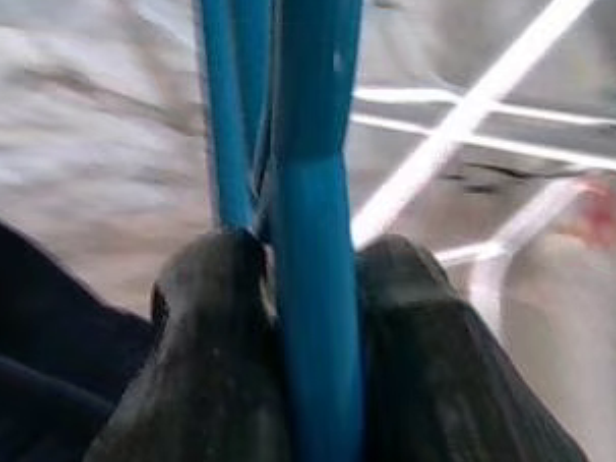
(1) the blue rods at 305,84 further than 30 mm from cam
Answer in JSON.
Solution: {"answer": true}
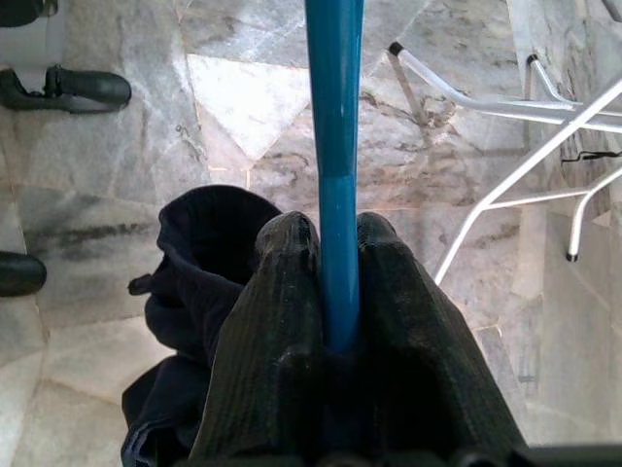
(2) the blue bar at 332,97 further than 80 mm from cam
Answer in JSON.
Solution: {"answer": false}
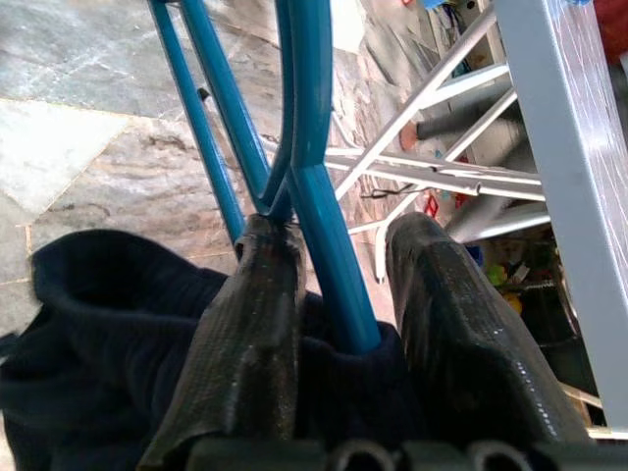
(3) the spot at pixel 34,129 further than 500 mm from cam
Answer in JSON.
Solution: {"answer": true}
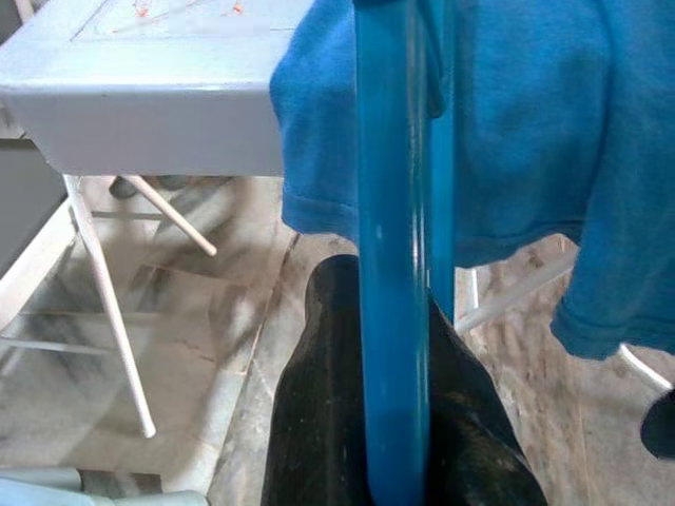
(4) the bar at 392,264 further than 70 mm from cam
Answer in JSON.
Solution: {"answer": false}
